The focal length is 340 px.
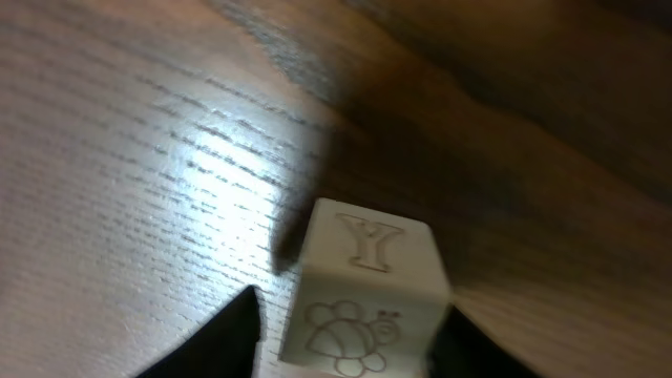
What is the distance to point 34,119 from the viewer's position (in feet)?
0.292

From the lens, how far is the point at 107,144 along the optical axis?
90 mm

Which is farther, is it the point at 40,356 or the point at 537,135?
the point at 40,356

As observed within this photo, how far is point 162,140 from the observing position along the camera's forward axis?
89mm

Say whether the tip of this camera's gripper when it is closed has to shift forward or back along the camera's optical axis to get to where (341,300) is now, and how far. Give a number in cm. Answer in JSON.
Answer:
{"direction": "back", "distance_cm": 2.8}

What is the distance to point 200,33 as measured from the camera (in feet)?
0.252

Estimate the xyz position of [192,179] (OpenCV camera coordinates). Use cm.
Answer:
(-3.8, -0.2, 9.3)

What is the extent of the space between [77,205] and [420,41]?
0.105 metres

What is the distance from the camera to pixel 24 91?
0.086 metres

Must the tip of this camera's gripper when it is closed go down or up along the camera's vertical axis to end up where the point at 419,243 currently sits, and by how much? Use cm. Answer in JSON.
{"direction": "up", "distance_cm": 2.2}

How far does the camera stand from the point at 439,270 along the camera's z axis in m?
0.073

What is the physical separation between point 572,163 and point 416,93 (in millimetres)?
42

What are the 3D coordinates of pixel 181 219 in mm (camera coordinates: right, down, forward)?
(-44, 9, 98)

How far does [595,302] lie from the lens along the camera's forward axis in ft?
0.323

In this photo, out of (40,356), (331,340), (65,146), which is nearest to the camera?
(331,340)

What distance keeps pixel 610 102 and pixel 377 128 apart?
0.052m

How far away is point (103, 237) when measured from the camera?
4.08 inches

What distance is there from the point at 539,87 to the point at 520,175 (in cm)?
2.1

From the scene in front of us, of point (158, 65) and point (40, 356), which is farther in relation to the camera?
point (40, 356)

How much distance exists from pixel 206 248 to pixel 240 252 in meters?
0.011

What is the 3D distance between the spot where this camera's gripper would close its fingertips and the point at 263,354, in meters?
0.042

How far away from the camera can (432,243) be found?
0.269 feet

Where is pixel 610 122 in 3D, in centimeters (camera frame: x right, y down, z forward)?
(6.4, -1.5, 7.7)

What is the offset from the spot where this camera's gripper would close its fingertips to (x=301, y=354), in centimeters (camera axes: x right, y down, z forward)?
(-0.6, 0.0, -2.3)

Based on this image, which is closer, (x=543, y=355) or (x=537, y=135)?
(x=537, y=135)

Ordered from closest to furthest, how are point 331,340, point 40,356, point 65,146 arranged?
point 331,340 < point 65,146 < point 40,356
